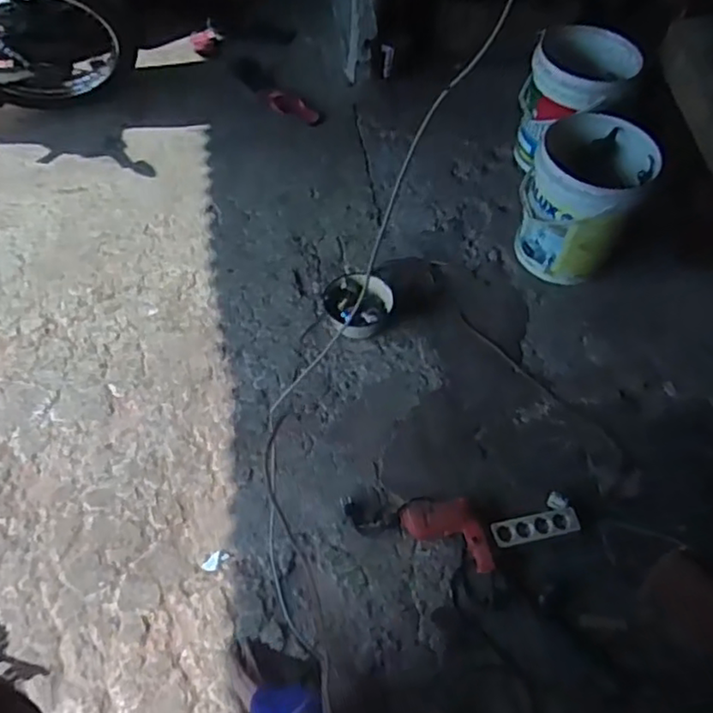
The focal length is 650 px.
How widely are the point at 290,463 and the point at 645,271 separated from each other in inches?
40.25

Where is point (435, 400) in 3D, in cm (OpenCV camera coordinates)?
(19.9, 11.1, 163.4)

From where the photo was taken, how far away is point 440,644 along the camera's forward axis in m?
1.322

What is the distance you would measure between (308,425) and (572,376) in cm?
68.9

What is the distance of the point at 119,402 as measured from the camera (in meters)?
1.605

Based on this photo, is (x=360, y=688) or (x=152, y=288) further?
(x=152, y=288)

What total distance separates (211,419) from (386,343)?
491mm

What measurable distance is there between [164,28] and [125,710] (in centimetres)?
235.4

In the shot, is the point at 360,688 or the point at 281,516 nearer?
the point at 360,688

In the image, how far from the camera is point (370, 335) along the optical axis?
68.44 inches

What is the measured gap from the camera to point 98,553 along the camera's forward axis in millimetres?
1393

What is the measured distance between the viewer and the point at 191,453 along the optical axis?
1555 millimetres

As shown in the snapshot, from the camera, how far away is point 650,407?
1.657m

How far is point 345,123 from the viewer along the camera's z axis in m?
2.192

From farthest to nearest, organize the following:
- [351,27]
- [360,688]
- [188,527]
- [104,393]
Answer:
[351,27]
[104,393]
[188,527]
[360,688]

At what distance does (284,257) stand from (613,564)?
1153 mm

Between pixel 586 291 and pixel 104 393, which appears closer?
pixel 104 393

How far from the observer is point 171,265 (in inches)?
73.03

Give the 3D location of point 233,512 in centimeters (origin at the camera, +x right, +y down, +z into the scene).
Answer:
(-27.8, 35.2, 147.2)

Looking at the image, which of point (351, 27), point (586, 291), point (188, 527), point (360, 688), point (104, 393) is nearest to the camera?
point (360, 688)

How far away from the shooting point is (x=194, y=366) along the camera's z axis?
168.8 cm

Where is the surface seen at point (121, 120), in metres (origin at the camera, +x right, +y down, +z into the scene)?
(-0.762, -0.765, 2.139)

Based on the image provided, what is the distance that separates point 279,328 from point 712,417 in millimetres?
1112
